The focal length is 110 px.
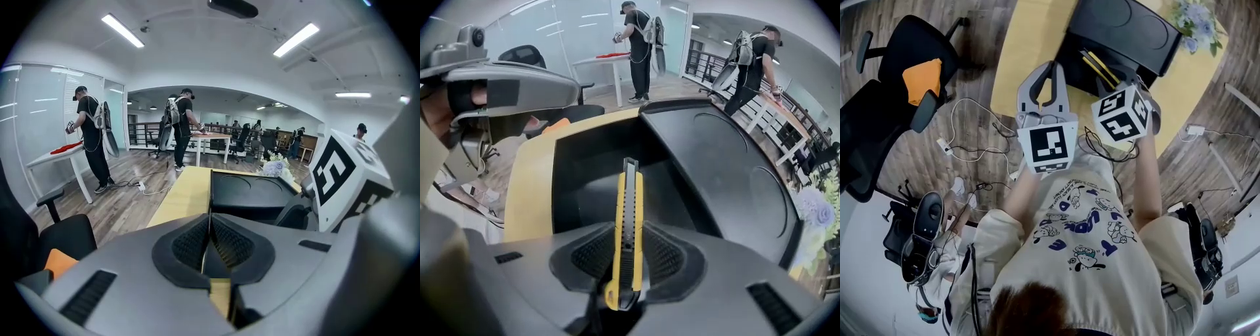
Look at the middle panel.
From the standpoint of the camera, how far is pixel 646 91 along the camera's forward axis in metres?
1.657

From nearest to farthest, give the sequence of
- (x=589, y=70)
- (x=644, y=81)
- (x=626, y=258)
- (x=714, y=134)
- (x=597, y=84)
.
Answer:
1. (x=626, y=258)
2. (x=714, y=134)
3. (x=644, y=81)
4. (x=589, y=70)
5. (x=597, y=84)

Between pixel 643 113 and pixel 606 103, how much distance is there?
2.108 metres

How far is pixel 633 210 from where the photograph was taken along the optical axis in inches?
4.16

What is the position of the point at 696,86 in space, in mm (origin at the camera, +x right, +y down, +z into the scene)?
(1871, -2300, 2383)

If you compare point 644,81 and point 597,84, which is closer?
point 644,81

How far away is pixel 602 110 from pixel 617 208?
940 mm

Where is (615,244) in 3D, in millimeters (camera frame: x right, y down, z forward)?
(-14, 75, 93)

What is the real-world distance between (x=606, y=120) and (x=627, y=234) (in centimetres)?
22.5

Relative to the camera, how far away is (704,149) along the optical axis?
9.9 centimetres

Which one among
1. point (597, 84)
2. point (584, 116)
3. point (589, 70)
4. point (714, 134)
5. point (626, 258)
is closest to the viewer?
point (626, 258)

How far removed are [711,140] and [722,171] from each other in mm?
39

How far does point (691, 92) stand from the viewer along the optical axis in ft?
6.804

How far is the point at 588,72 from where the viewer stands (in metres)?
2.035

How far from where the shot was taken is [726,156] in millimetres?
95

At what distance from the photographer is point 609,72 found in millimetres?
2183

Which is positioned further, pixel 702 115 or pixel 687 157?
pixel 702 115

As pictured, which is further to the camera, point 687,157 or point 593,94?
point 593,94

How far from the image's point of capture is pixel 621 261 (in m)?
0.086

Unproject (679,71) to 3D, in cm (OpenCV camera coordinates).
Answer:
(158.9, -310.2, 268.6)

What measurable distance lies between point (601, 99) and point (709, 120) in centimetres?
236.7

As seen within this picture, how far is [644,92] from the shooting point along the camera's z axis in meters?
1.651

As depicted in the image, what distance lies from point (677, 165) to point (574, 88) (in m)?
0.119
